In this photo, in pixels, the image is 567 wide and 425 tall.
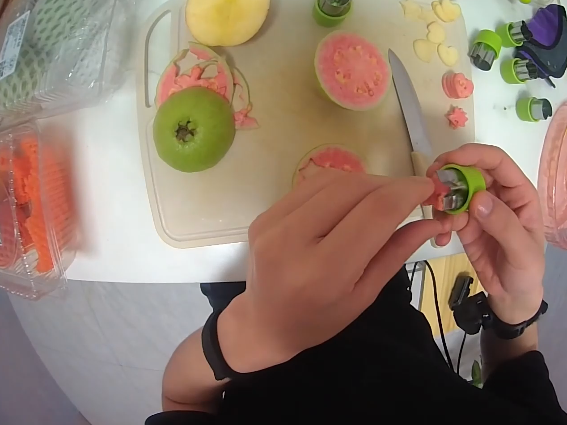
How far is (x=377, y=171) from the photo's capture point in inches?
9.36

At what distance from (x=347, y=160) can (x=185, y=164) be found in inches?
5.39

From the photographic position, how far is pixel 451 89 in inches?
8.16

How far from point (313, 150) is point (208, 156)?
8.8 centimetres

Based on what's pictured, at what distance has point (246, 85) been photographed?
21.2 centimetres

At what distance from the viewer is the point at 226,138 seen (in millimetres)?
216

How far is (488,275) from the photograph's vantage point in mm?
181

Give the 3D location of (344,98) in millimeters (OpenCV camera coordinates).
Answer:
(43, -84, 187)

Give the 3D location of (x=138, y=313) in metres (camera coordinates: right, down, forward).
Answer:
(-0.707, 0.472, 1.121)

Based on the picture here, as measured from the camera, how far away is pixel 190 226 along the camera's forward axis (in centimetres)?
24.1

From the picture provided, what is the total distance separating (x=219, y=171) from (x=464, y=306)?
0.892ft

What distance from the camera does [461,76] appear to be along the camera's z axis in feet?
0.65

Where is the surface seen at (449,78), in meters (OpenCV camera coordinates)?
(0.156, -0.132, 0.208)

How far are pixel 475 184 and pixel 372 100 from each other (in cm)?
10.4

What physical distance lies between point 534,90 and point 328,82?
300mm

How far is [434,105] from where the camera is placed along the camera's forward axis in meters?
0.22

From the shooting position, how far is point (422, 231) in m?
0.14
